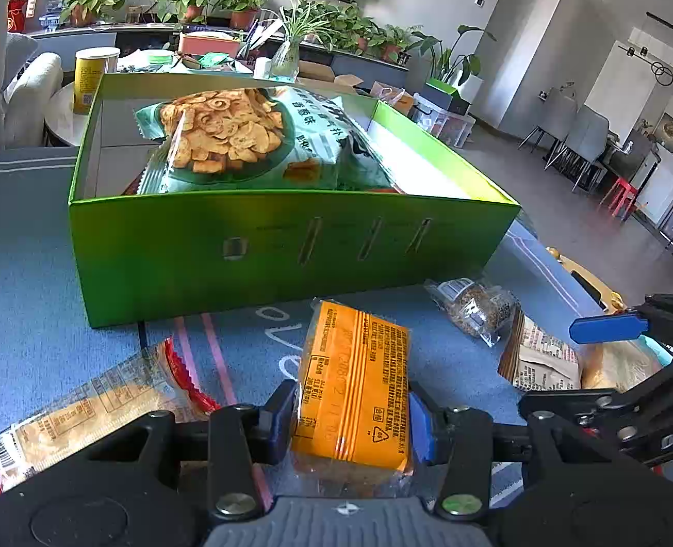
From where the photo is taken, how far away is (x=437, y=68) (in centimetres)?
265.7

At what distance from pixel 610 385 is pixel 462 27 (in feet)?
9.54

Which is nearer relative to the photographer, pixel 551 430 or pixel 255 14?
pixel 551 430

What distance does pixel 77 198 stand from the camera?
0.415 feet

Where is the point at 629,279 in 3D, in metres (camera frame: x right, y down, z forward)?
(2.142, 0.004, 2.223)

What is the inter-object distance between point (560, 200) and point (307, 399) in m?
3.45

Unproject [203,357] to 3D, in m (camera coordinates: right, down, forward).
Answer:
(-0.061, 0.038, 0.165)

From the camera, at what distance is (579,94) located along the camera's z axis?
3.99 metres

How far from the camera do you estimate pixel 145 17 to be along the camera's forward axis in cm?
159.1

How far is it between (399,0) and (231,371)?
3023mm

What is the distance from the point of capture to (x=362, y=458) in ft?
0.36

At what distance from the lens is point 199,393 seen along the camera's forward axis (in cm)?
14.0

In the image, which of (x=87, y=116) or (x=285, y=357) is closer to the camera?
(x=285, y=357)

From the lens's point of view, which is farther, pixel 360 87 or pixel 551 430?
pixel 360 87

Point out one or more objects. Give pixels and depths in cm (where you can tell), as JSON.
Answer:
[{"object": "clear red-edged packet", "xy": [85, 420]}, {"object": "green box", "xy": [276, 250], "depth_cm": 18.1}, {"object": "pale bread bag", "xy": [616, 364], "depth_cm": 21.1}, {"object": "large green cracker bag", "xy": [250, 137], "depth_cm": 16.7}, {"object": "orange snack packet", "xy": [354, 384], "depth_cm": 13.1}, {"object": "dark seeded packet", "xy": [477, 307], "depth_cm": 22.5}]

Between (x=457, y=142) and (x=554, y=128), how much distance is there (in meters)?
1.71

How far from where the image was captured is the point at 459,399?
0.627 feet

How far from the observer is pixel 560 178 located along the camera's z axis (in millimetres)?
3557
